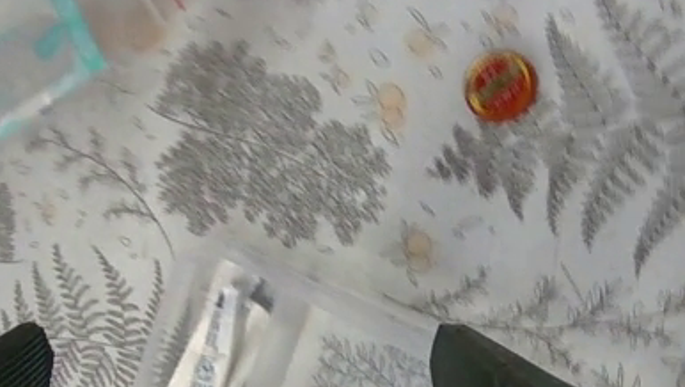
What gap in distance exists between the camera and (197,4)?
0.367 metres

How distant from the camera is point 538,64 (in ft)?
0.960

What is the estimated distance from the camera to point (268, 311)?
0.332 meters

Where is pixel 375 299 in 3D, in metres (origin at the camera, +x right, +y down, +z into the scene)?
(0.012, 0.043, 0.313)

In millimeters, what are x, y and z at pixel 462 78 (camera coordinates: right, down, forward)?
(44, -43, 305)

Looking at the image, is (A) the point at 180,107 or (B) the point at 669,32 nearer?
(B) the point at 669,32

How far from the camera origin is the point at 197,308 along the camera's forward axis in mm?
353

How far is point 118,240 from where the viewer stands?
0.379 metres

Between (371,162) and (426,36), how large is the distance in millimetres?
54

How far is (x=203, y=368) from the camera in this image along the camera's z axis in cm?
32.4

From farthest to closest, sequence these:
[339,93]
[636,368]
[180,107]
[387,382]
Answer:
[180,107] > [339,93] > [387,382] > [636,368]

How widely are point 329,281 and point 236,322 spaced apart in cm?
4.3

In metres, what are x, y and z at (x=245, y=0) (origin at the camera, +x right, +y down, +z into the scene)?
(-0.045, -0.087, 0.354)

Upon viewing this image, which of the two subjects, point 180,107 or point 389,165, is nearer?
point 389,165

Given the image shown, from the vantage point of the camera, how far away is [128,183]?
0.378 m

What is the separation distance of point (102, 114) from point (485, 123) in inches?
7.87

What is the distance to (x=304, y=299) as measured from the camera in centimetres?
32.7

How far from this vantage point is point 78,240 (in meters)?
0.391

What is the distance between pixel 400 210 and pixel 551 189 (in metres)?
0.058

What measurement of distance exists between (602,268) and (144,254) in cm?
20.9

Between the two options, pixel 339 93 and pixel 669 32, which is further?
pixel 339 93

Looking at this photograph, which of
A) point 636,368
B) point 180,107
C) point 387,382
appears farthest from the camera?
point 180,107

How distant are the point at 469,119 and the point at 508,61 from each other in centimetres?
2.6
